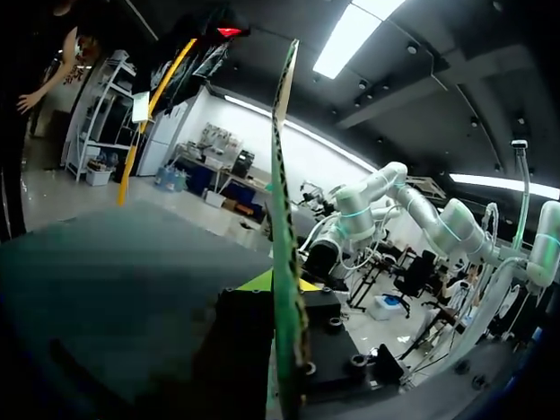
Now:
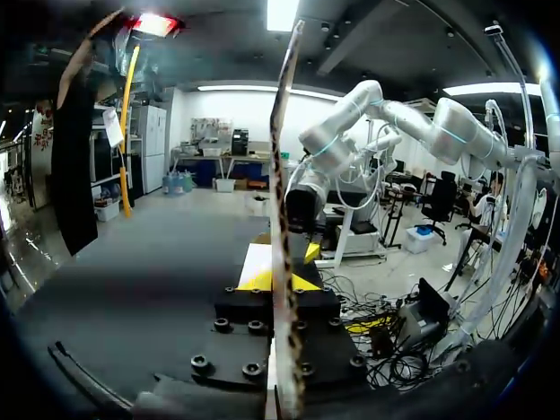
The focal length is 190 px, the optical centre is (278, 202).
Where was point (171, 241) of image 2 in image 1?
[171, 250]
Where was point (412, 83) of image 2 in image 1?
[421, 160]
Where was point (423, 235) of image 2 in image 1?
[389, 305]
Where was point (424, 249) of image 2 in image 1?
[386, 317]
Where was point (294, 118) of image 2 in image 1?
[299, 160]
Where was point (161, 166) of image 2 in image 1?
[162, 156]
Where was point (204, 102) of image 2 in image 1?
[224, 112]
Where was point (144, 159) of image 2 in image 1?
[149, 142]
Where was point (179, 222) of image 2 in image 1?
[179, 230]
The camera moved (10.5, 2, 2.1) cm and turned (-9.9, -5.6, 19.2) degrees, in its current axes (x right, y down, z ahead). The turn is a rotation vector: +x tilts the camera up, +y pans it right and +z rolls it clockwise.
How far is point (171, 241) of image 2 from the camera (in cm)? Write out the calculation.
In image 1: (171, 250)
Lens distortion: too large to triangulate
Estimated depth ≈ 47.8 cm
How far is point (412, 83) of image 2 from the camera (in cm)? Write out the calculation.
In image 1: (421, 160)
Lens distortion: too large to triangulate
Estimated depth ≈ 322.3 cm
